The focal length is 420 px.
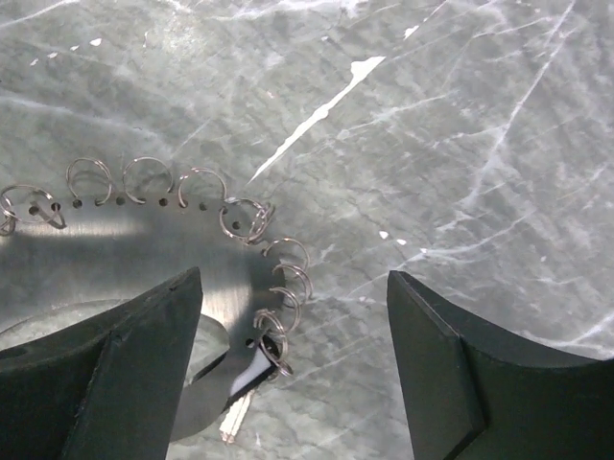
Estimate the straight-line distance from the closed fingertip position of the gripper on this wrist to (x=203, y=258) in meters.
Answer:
0.071

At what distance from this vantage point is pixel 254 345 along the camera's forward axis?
20.4 centimetres

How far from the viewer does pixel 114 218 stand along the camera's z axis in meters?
0.198

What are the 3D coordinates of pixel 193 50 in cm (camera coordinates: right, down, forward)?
(-5.8, -9.1, 21.1)

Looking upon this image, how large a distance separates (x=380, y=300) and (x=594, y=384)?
175 millimetres

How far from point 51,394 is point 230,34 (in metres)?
0.198

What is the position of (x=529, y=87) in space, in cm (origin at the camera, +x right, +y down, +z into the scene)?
(13.2, -8.5, 24.4)

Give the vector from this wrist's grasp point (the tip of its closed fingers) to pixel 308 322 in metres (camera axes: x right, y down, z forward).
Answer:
(0.005, 0.029, 0.061)

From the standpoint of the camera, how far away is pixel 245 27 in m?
0.217

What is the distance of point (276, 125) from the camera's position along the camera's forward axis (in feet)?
0.707

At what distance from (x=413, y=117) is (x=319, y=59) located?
6.0 cm

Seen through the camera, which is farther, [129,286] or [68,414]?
[129,286]

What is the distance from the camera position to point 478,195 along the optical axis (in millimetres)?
233

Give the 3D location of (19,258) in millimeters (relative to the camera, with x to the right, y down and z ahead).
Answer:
(-131, 13, 189)

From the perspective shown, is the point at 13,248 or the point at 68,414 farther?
the point at 13,248

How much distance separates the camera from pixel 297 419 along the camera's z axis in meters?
0.206

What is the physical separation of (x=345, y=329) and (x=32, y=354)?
0.509ft

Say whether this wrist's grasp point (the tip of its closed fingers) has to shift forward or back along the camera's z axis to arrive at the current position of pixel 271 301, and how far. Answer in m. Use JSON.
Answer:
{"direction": "forward", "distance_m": 0.059}

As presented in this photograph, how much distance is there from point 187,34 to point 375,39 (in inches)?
3.97

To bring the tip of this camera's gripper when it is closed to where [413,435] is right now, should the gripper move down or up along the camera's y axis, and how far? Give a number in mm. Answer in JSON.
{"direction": "down", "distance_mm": 39}

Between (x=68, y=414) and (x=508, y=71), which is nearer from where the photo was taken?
(x=68, y=414)

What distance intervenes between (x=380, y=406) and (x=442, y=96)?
0.172 m

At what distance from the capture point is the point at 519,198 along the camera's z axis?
237mm

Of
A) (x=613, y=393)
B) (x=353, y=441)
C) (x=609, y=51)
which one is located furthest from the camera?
(x=609, y=51)

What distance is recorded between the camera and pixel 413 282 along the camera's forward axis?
12.2 cm

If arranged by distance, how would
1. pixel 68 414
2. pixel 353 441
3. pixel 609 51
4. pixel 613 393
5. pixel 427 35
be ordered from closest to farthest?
pixel 613 393 < pixel 68 414 < pixel 353 441 < pixel 427 35 < pixel 609 51

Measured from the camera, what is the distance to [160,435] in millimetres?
105
